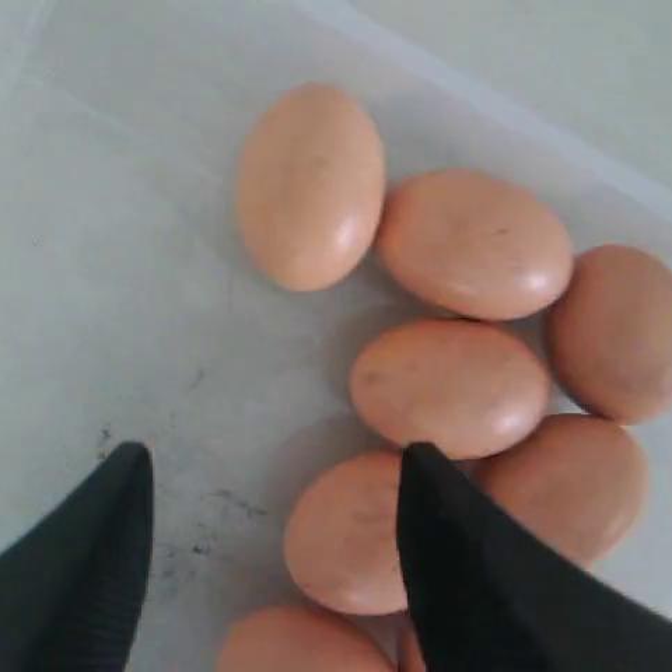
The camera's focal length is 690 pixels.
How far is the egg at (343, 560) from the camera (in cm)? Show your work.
True size ≈ 4.0 cm
Edges: (340, 464), (346, 613)
Size in pixels = sqrt((346 - 340)^2 + (613 - 464)^2) = 149 px
Depth = focal length * true size / size in pixels = 690 * 4.0 / 149 = 18.5 cm
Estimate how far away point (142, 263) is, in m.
0.220
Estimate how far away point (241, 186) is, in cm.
20.1
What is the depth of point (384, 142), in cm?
23.2
